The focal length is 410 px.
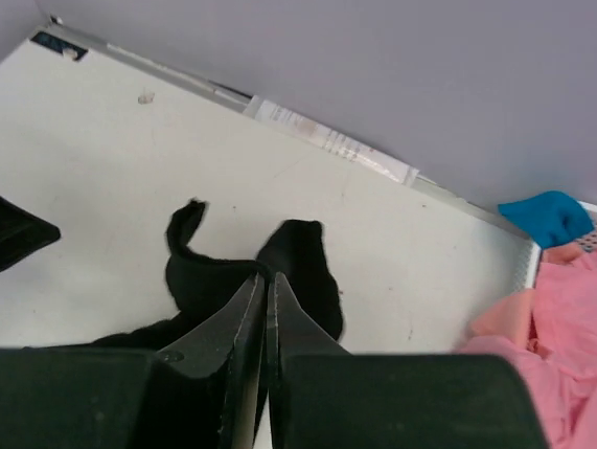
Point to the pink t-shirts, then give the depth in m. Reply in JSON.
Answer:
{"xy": [577, 324], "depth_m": 0.532}

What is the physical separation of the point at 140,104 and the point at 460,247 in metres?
0.586

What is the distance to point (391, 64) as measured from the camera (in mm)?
571

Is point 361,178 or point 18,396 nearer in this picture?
point 18,396

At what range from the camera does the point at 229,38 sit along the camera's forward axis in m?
0.659

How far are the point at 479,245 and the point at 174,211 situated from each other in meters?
0.479

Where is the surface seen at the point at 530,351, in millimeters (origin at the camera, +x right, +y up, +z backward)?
(296, -162, -524)

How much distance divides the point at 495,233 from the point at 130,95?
2.160 ft

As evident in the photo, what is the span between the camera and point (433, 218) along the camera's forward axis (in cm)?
66.6

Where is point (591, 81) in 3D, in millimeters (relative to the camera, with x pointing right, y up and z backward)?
(331, 162, -475)

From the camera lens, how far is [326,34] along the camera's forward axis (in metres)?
0.577

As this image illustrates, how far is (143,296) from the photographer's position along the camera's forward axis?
0.561m

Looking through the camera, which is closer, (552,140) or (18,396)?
(18,396)

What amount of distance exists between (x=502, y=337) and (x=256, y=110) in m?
0.526

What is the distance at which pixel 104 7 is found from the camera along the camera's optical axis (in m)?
0.715

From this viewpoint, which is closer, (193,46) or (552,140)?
(552,140)

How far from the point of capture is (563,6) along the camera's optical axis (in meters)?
0.429

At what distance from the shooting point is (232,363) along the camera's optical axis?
0.234 feet

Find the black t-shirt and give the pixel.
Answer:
(312,266)
